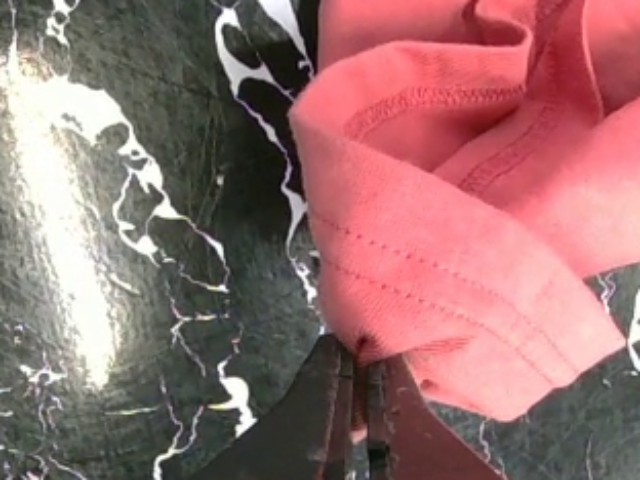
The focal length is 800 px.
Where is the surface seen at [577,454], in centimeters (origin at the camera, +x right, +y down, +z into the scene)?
(9.3, 7.7, 28.1)

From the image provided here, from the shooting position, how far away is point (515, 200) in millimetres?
214

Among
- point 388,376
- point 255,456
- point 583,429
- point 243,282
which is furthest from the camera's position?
point 583,429

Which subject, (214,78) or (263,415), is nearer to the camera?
(263,415)

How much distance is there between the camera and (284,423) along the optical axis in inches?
3.94

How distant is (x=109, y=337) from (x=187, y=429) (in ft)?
0.129

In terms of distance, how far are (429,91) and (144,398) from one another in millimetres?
128

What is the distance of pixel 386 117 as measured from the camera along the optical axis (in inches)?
8.43

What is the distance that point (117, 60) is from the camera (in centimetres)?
22.2

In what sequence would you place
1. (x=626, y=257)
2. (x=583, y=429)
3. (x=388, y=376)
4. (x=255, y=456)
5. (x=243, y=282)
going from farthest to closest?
1. (x=583, y=429)
2. (x=243, y=282)
3. (x=626, y=257)
4. (x=388, y=376)
5. (x=255, y=456)

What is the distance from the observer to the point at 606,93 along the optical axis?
23.2 cm

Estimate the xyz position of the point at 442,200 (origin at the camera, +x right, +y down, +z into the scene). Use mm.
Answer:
(21, -7, 137)

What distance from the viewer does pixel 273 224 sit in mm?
241

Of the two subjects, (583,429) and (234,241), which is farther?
(583,429)

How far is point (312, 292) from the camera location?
0.249 m

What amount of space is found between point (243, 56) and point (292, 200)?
4.4 cm

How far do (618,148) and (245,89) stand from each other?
0.105 meters

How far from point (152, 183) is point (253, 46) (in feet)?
0.159

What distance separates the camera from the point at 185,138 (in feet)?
0.756

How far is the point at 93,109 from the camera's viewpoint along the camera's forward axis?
225 mm

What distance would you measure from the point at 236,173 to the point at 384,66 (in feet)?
0.186

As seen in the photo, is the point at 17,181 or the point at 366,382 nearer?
the point at 366,382

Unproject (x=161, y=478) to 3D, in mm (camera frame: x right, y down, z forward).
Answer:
(-16, 24, 82)
